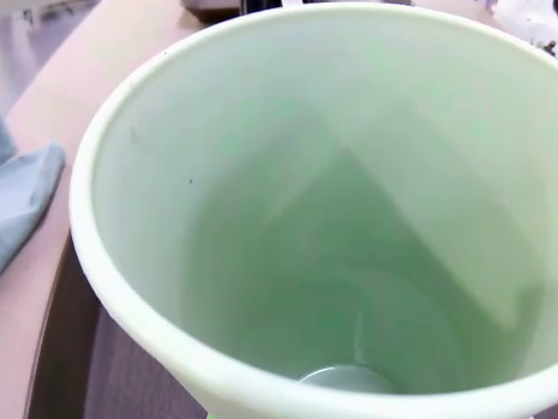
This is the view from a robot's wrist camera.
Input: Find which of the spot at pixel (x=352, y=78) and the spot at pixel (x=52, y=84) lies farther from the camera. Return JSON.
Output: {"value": "spot at pixel (x=52, y=84)"}
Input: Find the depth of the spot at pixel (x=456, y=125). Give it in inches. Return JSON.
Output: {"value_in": 4.2}
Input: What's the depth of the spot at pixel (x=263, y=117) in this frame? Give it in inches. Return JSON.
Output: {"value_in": 4.4}
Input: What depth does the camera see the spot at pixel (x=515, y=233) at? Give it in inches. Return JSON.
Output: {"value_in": 3.9}
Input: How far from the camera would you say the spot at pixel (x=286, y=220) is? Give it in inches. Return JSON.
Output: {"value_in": 5.1}
